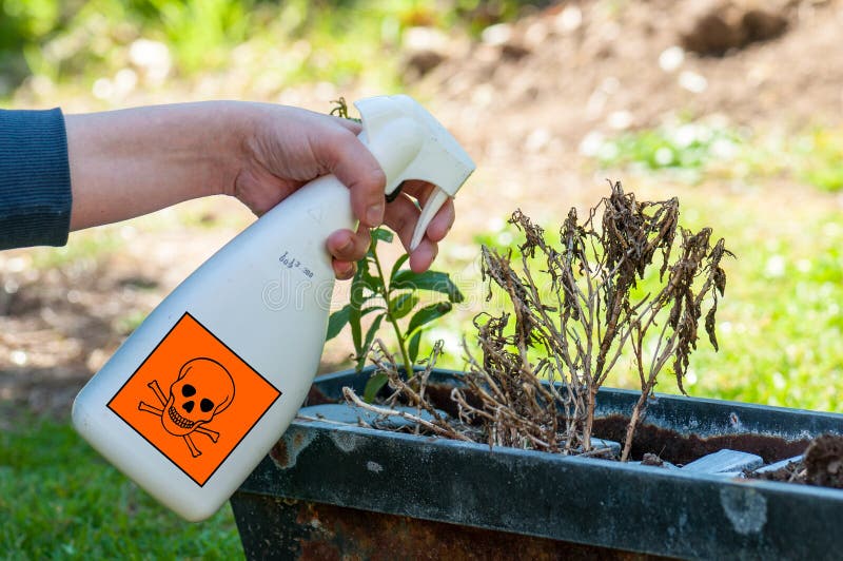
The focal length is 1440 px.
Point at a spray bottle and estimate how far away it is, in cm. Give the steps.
Location: (247, 330)
Opposite edges: (130, 476), (427, 112)
Apparent span = √((427 - 130)² + (476 - 112)²) = 470 px
Real span ≈ 24.7 cm
Depth = focal length · real span / apparent span = 1440 · 24.7 / 470 = 75.7 cm
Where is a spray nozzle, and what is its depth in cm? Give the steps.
Location: (413, 151)
Opposite edges: (375, 97), (447, 199)
Apparent span = √((447 - 375)² + (199 - 97)²) = 125 px
Real span ≈ 7.0 cm
Depth = focal length · real span / apparent span = 1440 · 7.0 / 125 = 80.6 cm
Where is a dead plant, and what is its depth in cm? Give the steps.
Location: (584, 322)
Opposite edges: (438, 432), (710, 230)
Apparent span = √((710 - 438)² + (432 - 230)²) = 339 px
Real span ≈ 18.3 cm
Depth = focal length · real span / apparent span = 1440 · 18.3 / 339 = 77.7 cm
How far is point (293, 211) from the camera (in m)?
0.786
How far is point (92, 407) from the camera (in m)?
0.739
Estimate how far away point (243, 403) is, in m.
0.755
